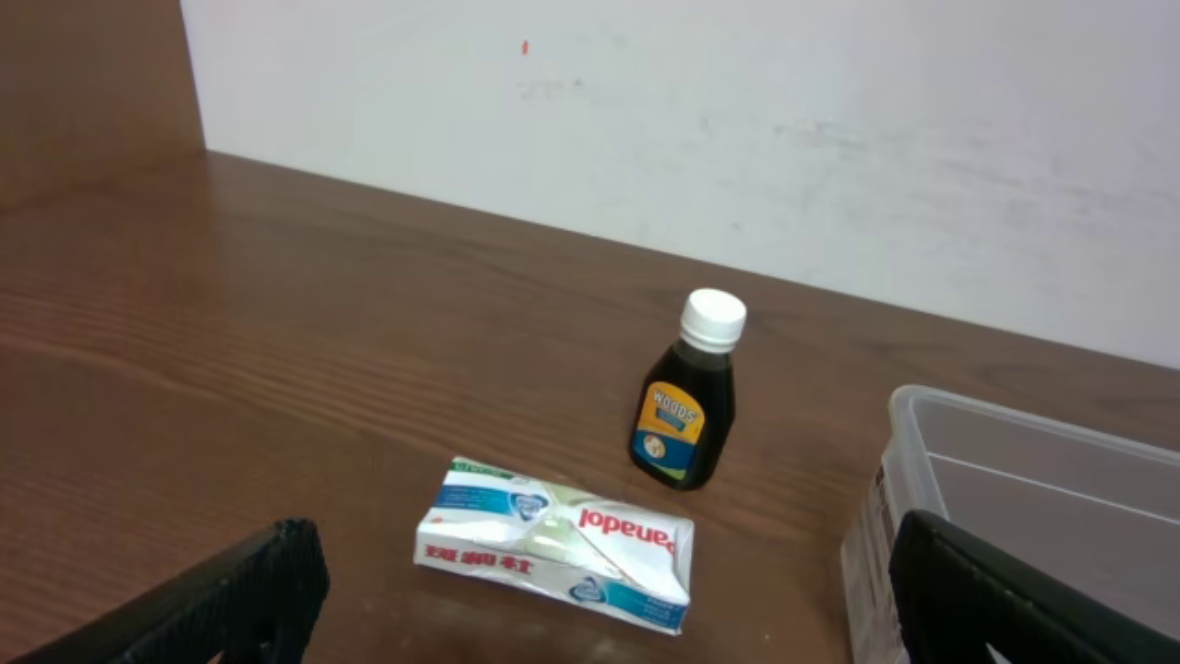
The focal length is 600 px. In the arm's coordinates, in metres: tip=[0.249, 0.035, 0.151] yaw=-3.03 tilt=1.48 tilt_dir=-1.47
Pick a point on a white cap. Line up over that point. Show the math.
White cap: at (714, 320)
Spot straight below the gripper: below the image
Offset right in the image ≈ 0.068 m
Offset up in the image ≈ 0.187 m
Image right, in the arm's axes = (cos(yaw), sin(yaw)) = (cos(-3.03), sin(-3.03)) = (-0.994, -0.111)
Image up, in the arm's axes = (-sin(yaw), cos(yaw)) = (0.111, -0.994)
Move = offset right × image right + offset up × image up = 0.068 × (-0.994, -0.111) + 0.187 × (0.111, -0.994) = (-0.047, -0.193) m
Goal = tip + move = (0.249, 0.035) + (-0.047, -0.193) = (0.202, -0.158) m
Length of the move = √((-0.047)² + (-0.193)²) = 0.199 m
Lined up before moving (within 0.02 m)? 0.199 ≥ 0.02, so no
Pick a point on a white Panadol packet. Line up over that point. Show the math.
White Panadol packet: at (559, 543)
Spot straight below the gripper: below the image
Offset right in the image ≈ 0.009 m
Offset up in the image ≈ 0.109 m
Image right, in the arm's axes = (cos(yaw), sin(yaw)) = (cos(-3.03), sin(-3.03)) = (-0.994, -0.111)
Image up, in the arm's axes = (-sin(yaw), cos(yaw)) = (0.111, -0.994)
Move = offset right × image right + offset up × image up = 0.009 × (-0.994, -0.111) + 0.109 × (0.111, -0.994) = (0.003, -0.109) m
Goal = tip + move = (0.249, 0.035) + (0.003, -0.109) = (0.252, -0.074) m
Length of the move = √(0.003² + (-0.109)²) = 0.109 m
Lined up before moving (within 0.02 m)? 0.109 ≥ 0.02, so no
